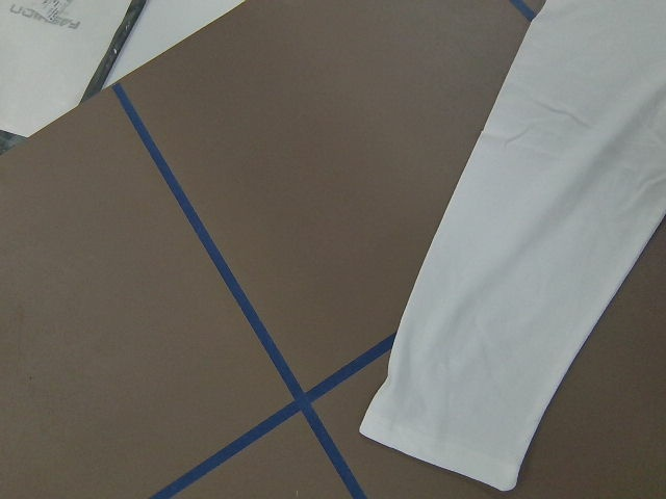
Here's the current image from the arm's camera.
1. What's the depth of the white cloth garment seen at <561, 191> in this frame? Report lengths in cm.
about 44.2 centimetres
